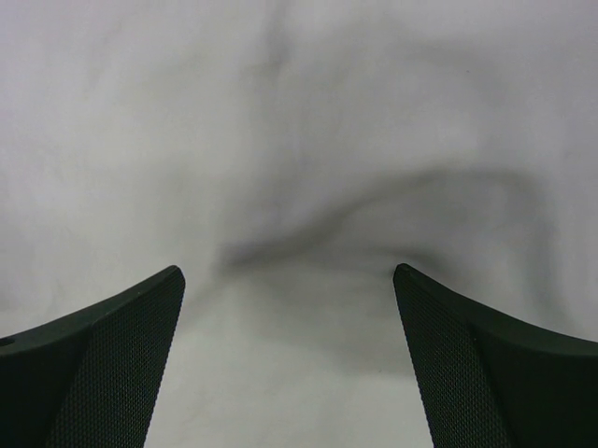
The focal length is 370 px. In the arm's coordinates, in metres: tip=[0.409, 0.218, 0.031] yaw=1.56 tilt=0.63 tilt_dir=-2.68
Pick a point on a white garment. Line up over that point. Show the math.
White garment: at (283, 151)
Spot straight below the gripper: (297, 261)
Gap right in the picture ≈ -0.005 m
Gap up in the picture ≈ 0.048 m
Picture right, in the arm's axes = (cos(yaw), sin(yaw)) = (cos(1.56), sin(1.56)) = (0.011, 1.000)
Picture up, in the arm's axes = (-sin(yaw), cos(yaw)) = (-1.000, 0.011)
Move = gap right · picture right + gap up · picture up = -0.005 · (0.011, 1.000) + 0.048 · (-1.000, 0.011) = (-0.048, -0.004) m
New position = tip + move = (0.409, 0.218) + (-0.048, -0.004) = (0.361, 0.214) m
Distance to move = √((-0.048)² + (-0.004)²) = 0.048 m
Lined up before moving (within 0.02 m)? 0.048 ≥ 0.02, so no
